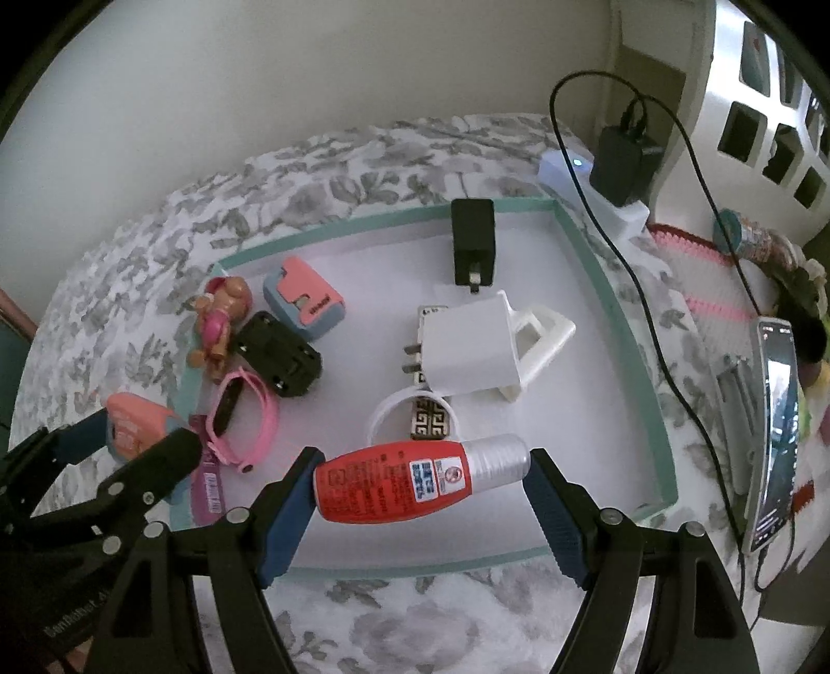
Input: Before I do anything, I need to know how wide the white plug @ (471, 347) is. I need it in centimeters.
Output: 4.6cm
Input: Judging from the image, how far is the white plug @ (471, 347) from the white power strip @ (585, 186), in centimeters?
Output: 21.3cm
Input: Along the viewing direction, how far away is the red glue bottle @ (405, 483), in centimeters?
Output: 9.6cm
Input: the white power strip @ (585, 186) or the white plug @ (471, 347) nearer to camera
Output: The white plug
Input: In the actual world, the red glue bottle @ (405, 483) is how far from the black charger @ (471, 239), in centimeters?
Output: 15.0cm
